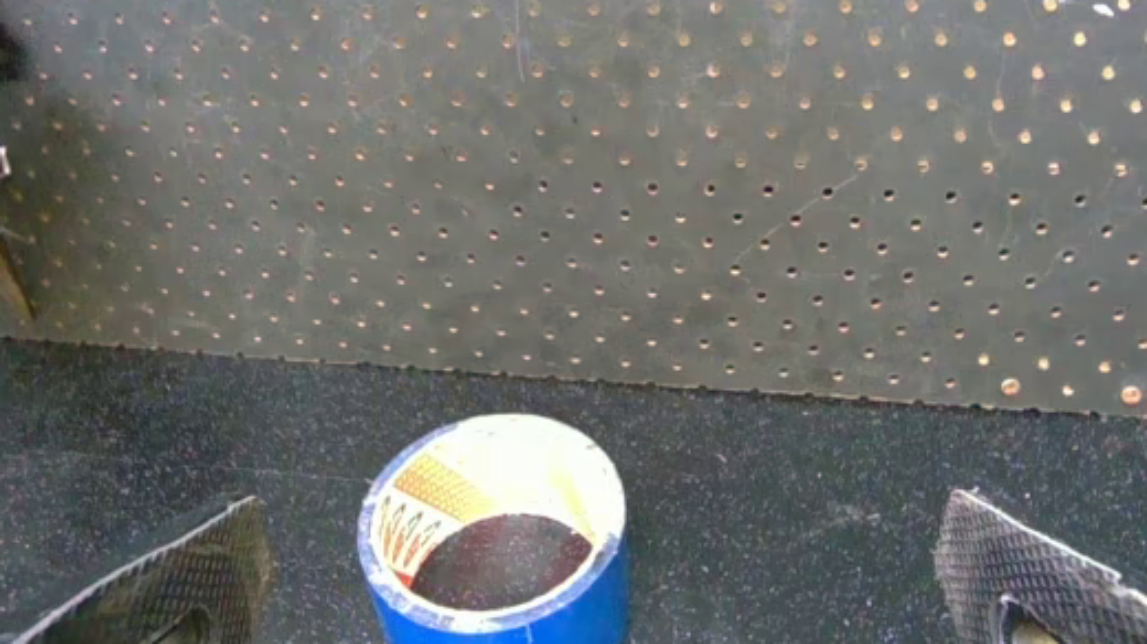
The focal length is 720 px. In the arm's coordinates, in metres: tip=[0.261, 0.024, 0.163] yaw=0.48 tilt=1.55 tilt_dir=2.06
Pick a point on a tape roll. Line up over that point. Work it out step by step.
Tape roll: pixel (508, 466)
Going straight down, the gripper lands: below the picture
Offset right in the picture ≈ -0.045 m
Offset up in the picture ≈ 0.136 m
Picture right, in the arm's axes = (cos(yaw), sin(yaw)) = (cos(0.48), sin(0.48)) = (0.887, 0.462)
Picture up, in the arm's axes = (-sin(yaw), cos(yaw)) = (-0.462, 0.887)
Move = offset right × picture right + offset up × picture up = -0.045 × (0.887, 0.462) + 0.136 × (-0.462, 0.887) = (-0.103, 0.100) m
New position = tip + move = (0.261, 0.024) + (-0.103, 0.100) = (0.158, 0.124) m
Distance to move = √((-0.103)² + 0.100²) = 0.144 m
Lined up before the move (within 0.02 m)? 0.144 ≥ 0.02, so no
